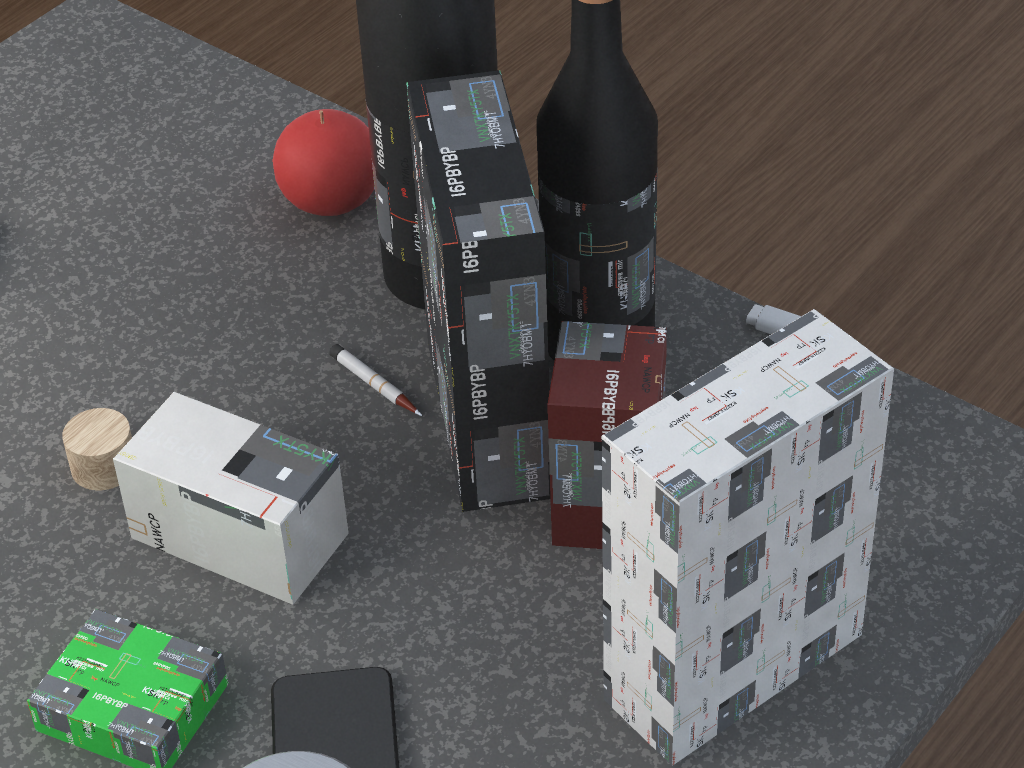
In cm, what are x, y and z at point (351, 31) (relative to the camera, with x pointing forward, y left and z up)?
(307.1, 22.5, 49.3)

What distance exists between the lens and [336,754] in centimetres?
125.1

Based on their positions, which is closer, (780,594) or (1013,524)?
(780,594)

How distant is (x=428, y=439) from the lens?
143.8 centimetres

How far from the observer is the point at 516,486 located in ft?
4.535

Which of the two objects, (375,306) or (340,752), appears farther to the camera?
(375,306)

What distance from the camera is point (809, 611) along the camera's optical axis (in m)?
1.248

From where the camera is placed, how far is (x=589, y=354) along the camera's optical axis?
4.293ft

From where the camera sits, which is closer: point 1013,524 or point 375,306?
point 1013,524

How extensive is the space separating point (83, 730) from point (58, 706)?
20 millimetres

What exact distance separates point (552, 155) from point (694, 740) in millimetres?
370

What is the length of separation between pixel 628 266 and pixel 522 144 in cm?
148.5

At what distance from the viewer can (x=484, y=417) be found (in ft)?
4.380

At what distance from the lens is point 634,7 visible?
3.088 m

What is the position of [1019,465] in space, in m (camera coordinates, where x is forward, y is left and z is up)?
(1.404, -0.325, -0.052)

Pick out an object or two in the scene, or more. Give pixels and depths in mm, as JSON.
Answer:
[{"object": "box", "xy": [128, 692], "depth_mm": 1260}]

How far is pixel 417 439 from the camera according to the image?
56.64 inches

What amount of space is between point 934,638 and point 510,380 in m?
0.296
